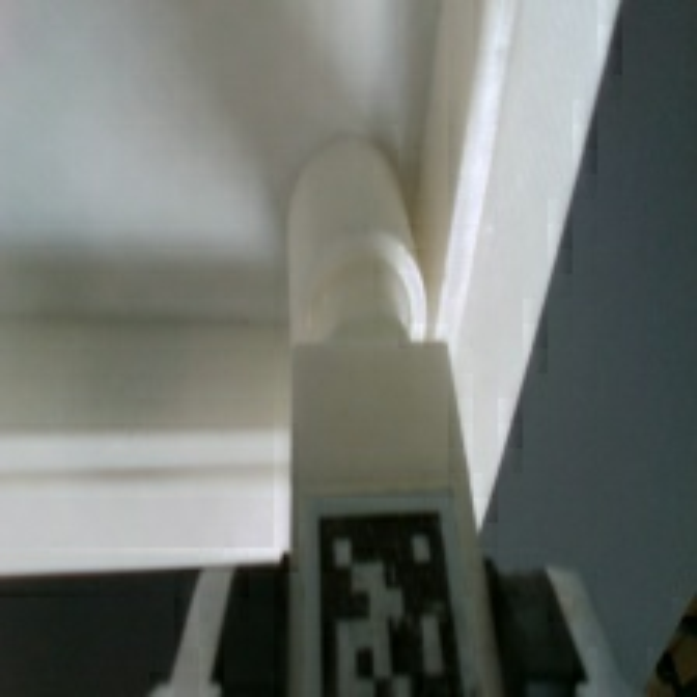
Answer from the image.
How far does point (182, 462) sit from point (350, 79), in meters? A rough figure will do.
0.07 m

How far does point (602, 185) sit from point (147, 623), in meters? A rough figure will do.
0.19 m

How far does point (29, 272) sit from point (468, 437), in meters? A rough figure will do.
0.12 m

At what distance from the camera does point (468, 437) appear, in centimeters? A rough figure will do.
14 cm

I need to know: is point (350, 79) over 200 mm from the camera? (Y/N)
N

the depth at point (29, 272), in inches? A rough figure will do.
5 in

